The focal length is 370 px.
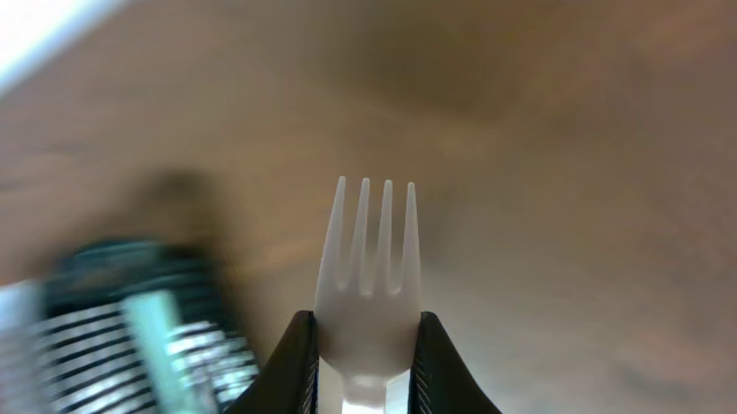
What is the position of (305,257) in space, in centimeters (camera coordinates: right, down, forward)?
(-5.1, 4.5, 32.4)

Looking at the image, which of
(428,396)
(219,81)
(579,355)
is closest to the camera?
(428,396)

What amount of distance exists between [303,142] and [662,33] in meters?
0.287

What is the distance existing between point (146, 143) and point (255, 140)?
120mm

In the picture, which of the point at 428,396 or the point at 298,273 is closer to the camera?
the point at 428,396

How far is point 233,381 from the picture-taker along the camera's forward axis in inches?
12.44

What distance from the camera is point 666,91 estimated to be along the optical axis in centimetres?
26.7

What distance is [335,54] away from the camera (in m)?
0.329

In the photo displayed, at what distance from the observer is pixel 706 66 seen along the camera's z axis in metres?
0.262

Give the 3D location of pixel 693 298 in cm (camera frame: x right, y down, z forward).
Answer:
(22.7, 6.4, 25.6)

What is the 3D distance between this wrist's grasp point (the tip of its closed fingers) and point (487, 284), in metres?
0.217

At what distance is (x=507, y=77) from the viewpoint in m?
0.294

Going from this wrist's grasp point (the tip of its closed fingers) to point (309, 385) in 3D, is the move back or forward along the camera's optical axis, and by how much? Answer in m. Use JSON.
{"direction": "back", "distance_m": 0.021}

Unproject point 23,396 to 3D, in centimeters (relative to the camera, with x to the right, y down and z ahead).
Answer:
(-31.8, 17.8, 34.6)

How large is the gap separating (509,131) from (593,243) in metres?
0.103

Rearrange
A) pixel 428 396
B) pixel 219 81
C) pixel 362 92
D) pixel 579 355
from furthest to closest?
pixel 219 81, pixel 362 92, pixel 579 355, pixel 428 396

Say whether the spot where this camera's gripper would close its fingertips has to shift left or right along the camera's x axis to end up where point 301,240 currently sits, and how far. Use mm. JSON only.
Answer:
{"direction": "left", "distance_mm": 55}

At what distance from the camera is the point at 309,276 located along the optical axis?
0.322 metres

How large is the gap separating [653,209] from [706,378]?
118 millimetres

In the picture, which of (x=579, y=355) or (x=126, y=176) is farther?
(x=126, y=176)

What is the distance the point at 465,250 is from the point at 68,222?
40.0 cm

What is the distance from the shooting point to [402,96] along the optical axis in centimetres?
31.3

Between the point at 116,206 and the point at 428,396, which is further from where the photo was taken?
the point at 116,206

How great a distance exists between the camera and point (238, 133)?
34.6 centimetres

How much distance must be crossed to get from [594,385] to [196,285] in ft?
1.022

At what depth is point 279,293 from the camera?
327mm

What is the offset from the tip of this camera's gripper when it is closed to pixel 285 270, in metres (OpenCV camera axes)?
(-0.070, 0.022, 0.232)
